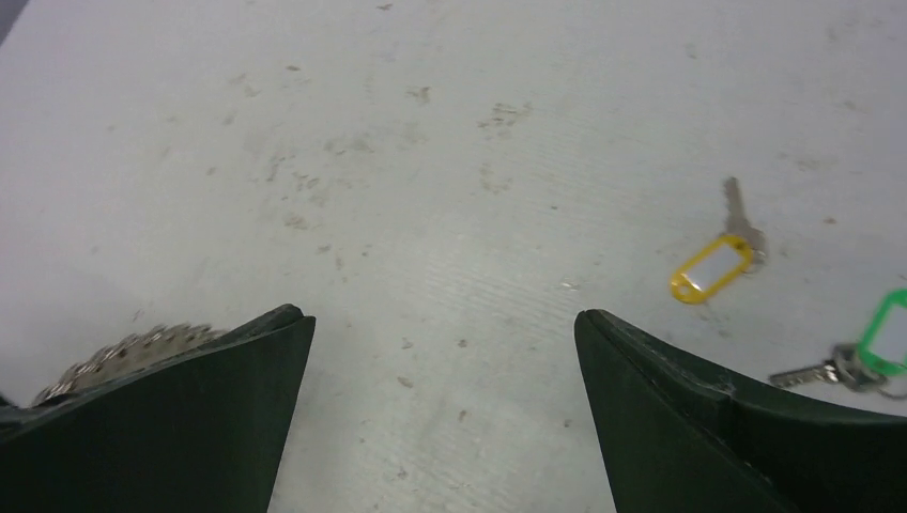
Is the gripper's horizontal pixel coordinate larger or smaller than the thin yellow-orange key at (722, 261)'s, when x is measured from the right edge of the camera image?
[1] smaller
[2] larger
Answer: 2
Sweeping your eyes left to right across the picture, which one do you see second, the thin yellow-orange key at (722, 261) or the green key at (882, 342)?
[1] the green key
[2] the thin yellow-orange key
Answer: 1
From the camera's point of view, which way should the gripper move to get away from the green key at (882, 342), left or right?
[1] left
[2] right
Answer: 1
